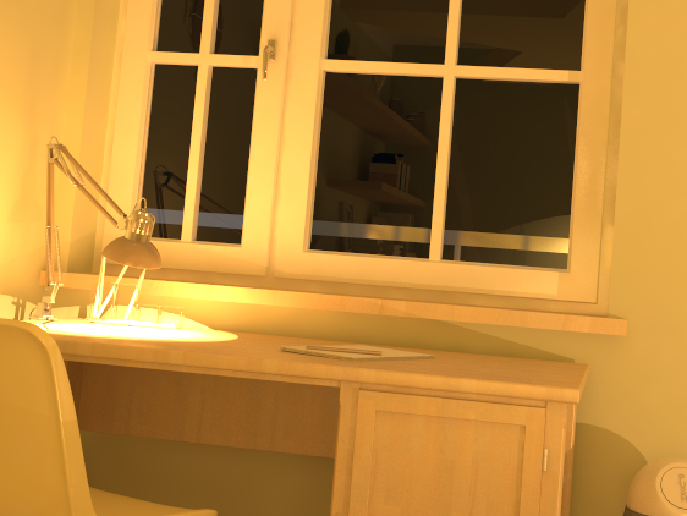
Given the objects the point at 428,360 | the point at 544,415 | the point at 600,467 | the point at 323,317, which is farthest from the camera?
the point at 323,317

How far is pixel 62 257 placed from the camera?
122 inches

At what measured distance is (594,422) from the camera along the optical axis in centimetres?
273

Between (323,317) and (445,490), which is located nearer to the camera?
(445,490)

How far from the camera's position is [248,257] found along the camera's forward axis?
3.10 meters

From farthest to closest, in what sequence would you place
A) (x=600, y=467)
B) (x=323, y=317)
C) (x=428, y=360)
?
(x=323, y=317)
(x=600, y=467)
(x=428, y=360)

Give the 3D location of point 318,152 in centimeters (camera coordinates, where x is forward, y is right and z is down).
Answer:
(309, -7, -30)

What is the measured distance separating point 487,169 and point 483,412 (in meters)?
1.02

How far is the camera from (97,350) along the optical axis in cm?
229

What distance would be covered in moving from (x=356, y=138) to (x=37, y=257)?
93 centimetres

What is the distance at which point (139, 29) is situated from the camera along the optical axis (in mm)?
3199

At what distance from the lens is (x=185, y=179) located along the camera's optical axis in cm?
318

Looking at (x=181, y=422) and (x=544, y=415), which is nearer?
(x=544, y=415)

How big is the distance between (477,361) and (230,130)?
1077 millimetres

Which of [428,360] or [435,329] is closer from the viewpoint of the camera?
[428,360]

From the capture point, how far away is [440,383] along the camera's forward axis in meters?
2.12

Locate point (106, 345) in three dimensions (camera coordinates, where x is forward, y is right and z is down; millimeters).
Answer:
(2289, -481, 177)

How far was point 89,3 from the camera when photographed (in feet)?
10.2

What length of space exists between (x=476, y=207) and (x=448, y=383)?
95 cm

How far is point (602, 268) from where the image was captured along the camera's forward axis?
2874 millimetres

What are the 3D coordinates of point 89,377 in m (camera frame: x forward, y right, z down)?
(2.99, -0.67, 0.31)

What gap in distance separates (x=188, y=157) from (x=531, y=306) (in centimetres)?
108

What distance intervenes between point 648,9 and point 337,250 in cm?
107
